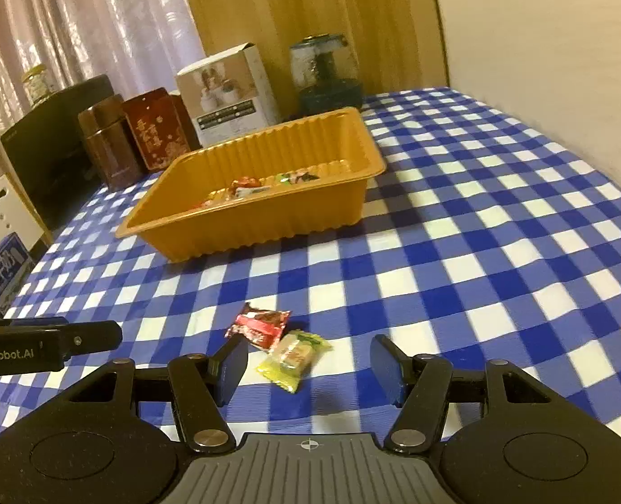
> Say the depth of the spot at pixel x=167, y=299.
31.2 centimeters
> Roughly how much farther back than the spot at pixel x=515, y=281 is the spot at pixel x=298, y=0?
32.6 centimeters
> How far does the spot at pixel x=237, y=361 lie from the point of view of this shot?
11.3 centimeters
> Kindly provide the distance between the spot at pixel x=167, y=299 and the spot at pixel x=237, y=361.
23.1 centimeters
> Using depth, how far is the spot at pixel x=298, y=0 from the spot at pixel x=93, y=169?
69.9 centimeters
